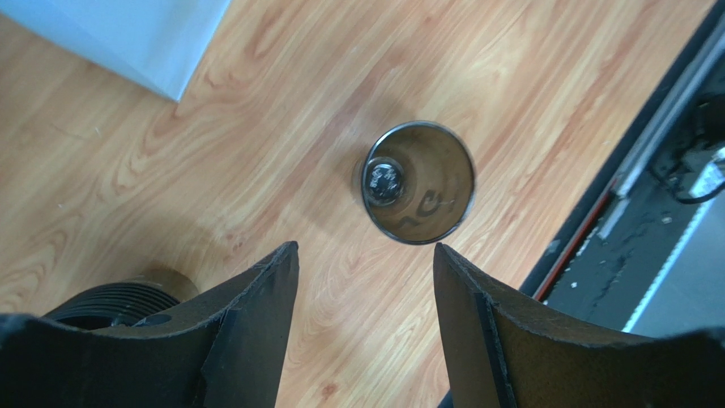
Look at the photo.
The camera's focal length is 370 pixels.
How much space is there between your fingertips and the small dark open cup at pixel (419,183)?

The small dark open cup at pixel (419,183) is 0.212 metres away.

